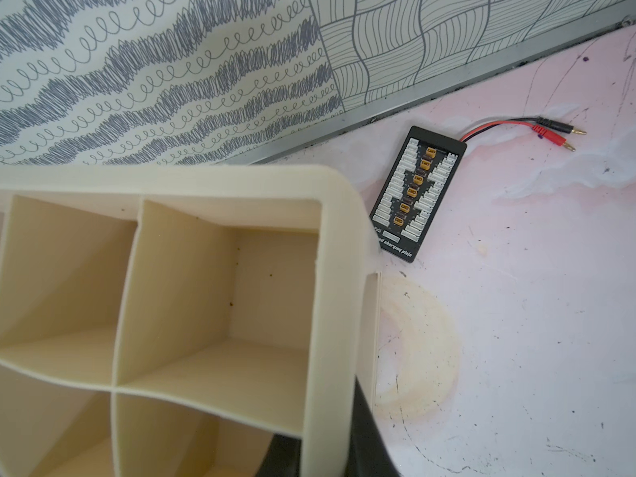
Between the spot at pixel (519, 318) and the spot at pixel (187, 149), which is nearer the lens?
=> the spot at pixel (519, 318)
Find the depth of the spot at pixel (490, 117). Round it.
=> 13 in
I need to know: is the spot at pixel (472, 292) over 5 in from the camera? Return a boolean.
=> true
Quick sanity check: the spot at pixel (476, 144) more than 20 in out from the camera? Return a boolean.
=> false
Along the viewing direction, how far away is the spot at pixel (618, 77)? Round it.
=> 11 in
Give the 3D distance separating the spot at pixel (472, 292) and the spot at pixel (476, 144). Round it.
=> 6 in
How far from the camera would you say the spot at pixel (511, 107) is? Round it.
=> 12 in
